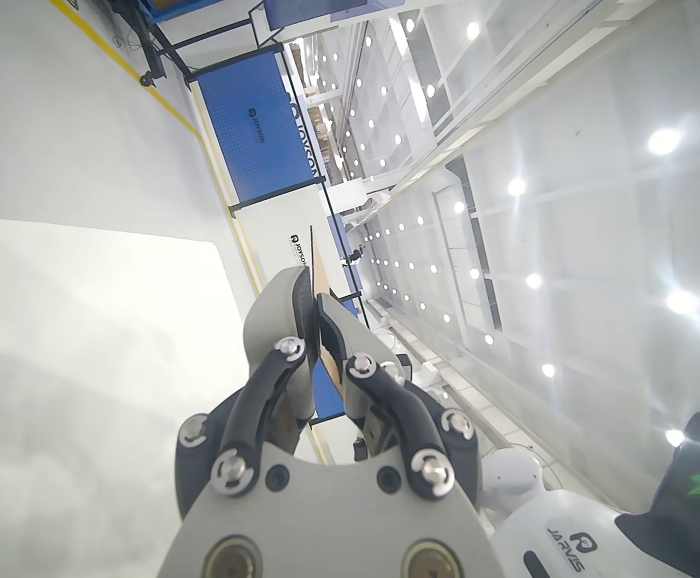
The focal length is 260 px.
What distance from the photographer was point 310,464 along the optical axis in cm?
6.0

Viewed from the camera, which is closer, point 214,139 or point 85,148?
point 85,148

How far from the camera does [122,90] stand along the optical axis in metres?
1.51

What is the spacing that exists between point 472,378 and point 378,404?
24.473 ft

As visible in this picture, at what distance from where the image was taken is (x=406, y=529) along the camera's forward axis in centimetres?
4.9

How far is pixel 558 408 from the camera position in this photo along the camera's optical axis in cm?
436.4

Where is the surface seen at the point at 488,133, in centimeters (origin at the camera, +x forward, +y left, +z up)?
(422.6, -257.4, 269.1)

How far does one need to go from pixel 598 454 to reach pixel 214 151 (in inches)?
278.31

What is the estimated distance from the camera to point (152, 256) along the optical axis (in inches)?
16.41

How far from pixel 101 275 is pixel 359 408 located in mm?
369

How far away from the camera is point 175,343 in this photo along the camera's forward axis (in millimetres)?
419

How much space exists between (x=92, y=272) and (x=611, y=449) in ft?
19.92

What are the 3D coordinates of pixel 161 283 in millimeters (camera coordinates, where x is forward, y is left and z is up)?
(425, 286, 18)

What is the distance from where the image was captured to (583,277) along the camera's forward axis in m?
3.49

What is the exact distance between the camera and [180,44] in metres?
2.20

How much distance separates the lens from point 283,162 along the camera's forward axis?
303.0 centimetres

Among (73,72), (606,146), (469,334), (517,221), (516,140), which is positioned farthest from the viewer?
(469,334)

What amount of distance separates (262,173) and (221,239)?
41.11 inches

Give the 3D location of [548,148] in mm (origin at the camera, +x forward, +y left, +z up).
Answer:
(3460, -2991, 2034)

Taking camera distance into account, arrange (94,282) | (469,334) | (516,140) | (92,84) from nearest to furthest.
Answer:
(94,282), (92,84), (516,140), (469,334)

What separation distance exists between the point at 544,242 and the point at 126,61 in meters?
5.25

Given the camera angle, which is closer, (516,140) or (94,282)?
(94,282)

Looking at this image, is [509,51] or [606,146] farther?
[509,51]
